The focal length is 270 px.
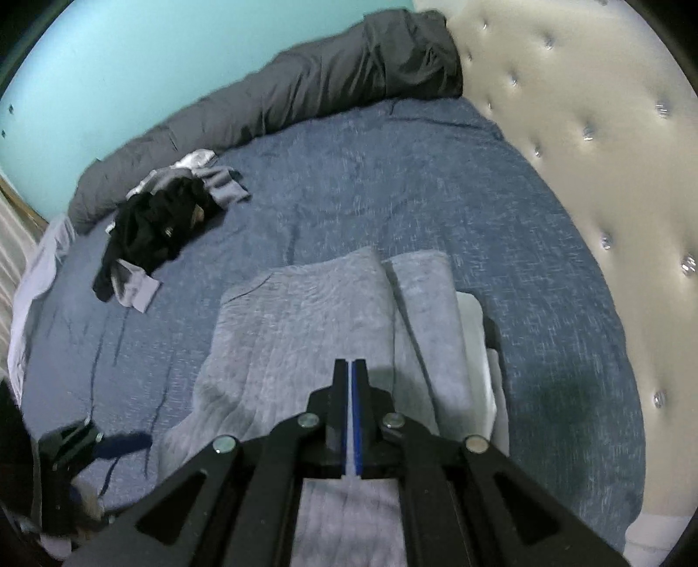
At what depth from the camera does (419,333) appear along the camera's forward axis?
6.55 inches

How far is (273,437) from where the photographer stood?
0.067 m

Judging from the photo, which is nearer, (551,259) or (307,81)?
(551,259)

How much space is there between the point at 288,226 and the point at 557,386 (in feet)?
1.326

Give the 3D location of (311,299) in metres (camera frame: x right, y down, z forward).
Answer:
(-0.029, 0.001, 0.203)

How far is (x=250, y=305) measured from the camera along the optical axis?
0.218 metres

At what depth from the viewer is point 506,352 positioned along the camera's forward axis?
0.714 ft

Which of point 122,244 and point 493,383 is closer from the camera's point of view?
point 493,383

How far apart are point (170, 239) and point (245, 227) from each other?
0.177 m

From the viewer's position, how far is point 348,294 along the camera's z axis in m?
0.187

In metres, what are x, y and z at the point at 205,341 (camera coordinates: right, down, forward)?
(-0.202, 0.060, 0.335)

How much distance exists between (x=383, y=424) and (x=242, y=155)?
2.313 feet

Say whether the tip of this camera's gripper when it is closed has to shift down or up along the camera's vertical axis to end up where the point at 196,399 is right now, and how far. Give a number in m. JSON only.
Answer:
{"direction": "down", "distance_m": 0.043}

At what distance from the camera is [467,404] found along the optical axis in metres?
0.136

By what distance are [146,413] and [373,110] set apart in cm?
74.1

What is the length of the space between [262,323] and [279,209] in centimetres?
28.4

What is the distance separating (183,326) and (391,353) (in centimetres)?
35.2

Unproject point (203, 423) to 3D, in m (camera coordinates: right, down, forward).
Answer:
(-0.105, 0.089, 0.157)

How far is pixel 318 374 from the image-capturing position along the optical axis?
161 mm

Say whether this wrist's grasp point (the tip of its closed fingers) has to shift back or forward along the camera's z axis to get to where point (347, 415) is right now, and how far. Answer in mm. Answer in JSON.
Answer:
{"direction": "back", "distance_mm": 49}

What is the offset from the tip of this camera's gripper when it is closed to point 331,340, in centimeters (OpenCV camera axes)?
(-1.3, -1.0, 4.1)

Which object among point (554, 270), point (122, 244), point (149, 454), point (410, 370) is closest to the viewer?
point (410, 370)

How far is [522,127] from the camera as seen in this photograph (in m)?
0.268

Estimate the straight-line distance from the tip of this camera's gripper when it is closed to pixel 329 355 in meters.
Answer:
0.039

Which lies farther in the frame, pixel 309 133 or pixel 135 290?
pixel 309 133

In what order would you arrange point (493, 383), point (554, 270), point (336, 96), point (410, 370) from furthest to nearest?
point (336, 96)
point (554, 270)
point (493, 383)
point (410, 370)

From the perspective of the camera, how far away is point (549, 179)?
0.258 m
